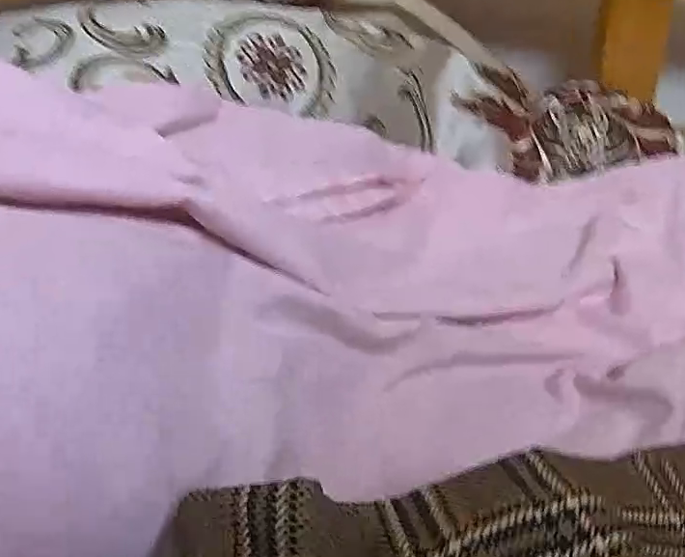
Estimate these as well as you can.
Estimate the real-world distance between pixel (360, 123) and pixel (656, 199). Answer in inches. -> around 6.9 in
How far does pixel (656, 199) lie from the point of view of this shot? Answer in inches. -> around 15.4 in
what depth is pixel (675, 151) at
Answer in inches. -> around 17.0 in
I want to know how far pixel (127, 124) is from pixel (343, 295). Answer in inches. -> around 3.9 in
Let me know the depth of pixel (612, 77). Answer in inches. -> around 18.4 in
